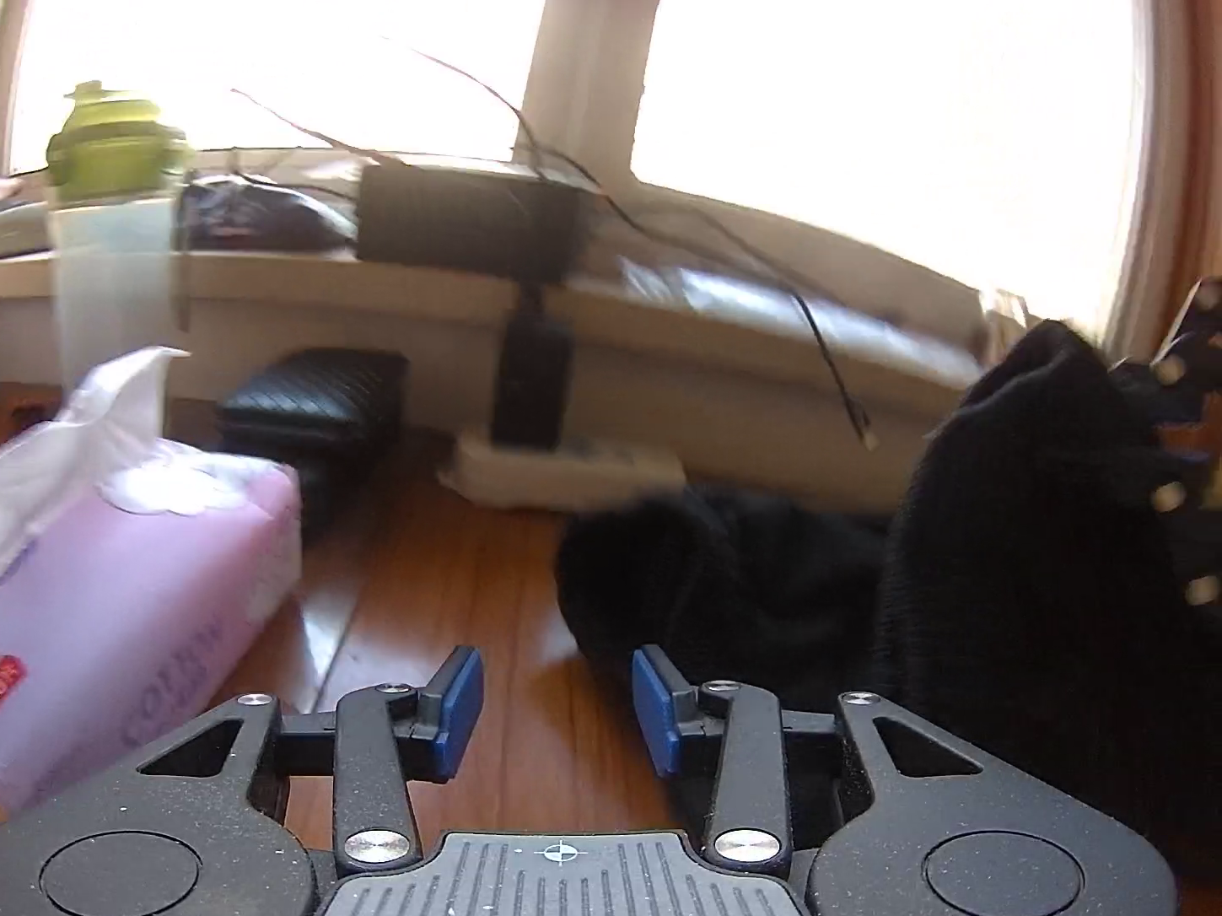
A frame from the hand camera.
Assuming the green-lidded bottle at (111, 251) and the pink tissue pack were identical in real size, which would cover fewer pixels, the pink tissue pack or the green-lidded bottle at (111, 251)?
the green-lidded bottle
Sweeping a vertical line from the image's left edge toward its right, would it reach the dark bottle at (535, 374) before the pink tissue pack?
no
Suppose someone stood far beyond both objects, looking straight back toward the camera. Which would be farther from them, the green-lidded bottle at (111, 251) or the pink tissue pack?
the pink tissue pack
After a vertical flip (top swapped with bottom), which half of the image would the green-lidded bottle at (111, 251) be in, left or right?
left
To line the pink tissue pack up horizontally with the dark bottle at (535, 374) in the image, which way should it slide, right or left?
right
